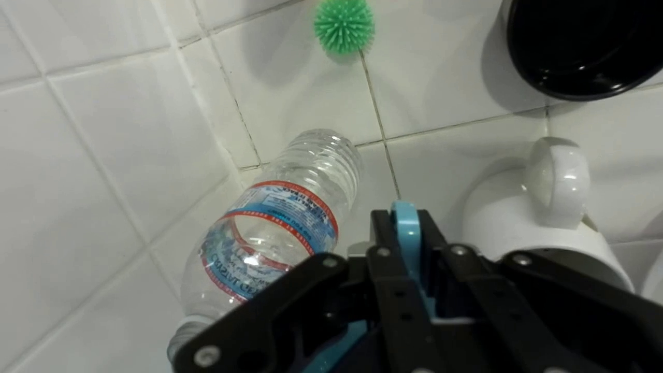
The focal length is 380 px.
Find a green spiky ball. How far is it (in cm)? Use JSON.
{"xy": [344, 26], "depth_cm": 23.7}
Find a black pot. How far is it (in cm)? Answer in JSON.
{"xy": [586, 43], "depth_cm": 21.9}
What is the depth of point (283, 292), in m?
0.105
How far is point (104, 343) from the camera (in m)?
0.216
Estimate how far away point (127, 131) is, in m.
0.253
